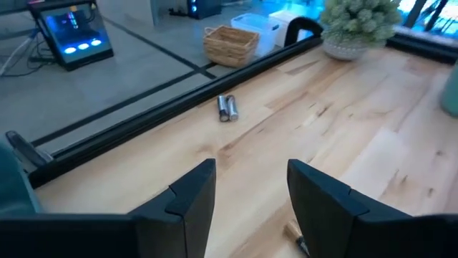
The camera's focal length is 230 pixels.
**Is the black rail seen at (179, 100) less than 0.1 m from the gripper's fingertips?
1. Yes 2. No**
2

